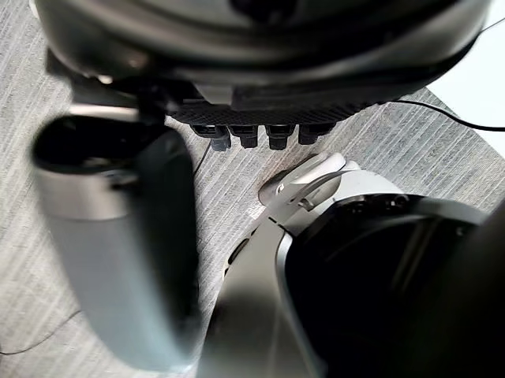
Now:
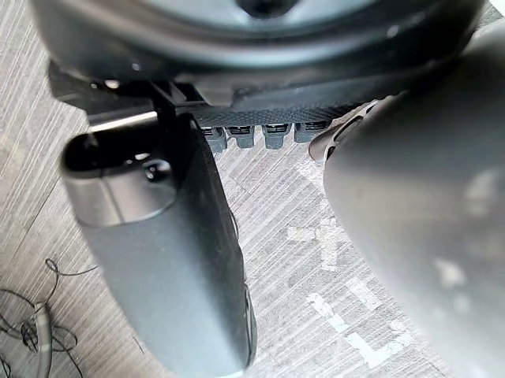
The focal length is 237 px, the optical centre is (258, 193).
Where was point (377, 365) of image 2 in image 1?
out of view
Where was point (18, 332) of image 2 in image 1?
out of view
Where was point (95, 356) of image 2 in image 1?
out of view
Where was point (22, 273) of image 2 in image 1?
out of view
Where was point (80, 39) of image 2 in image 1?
on the gripper
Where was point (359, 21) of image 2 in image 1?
on the gripper
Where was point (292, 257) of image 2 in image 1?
hidden
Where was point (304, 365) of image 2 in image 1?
out of view
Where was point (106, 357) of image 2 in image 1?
out of view
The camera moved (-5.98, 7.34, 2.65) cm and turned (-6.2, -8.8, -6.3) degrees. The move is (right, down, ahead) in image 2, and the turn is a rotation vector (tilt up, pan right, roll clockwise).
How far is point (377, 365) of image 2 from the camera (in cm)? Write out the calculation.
Match in image 1: out of view, so can't triangulate
Estimated depth: about 69.0 cm
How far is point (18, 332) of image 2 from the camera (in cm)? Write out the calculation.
Match in image 1: out of view, so can't triangulate
Estimated depth: about 107.4 cm
